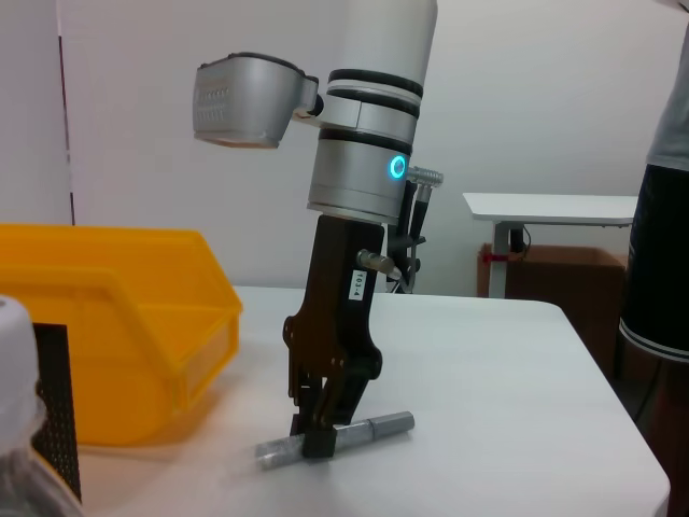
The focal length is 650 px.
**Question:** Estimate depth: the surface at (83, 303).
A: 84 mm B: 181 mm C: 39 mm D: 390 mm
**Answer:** D

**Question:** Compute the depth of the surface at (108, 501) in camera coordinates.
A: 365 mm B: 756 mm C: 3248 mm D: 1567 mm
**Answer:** A

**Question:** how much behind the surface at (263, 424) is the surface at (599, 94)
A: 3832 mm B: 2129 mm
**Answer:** B

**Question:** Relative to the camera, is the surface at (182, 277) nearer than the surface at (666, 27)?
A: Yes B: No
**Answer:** A

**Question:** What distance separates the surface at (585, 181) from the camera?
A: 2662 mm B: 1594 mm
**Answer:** A

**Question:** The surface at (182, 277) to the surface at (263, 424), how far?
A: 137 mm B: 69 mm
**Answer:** A

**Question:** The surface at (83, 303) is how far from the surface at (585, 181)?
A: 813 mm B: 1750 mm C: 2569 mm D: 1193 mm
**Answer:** C

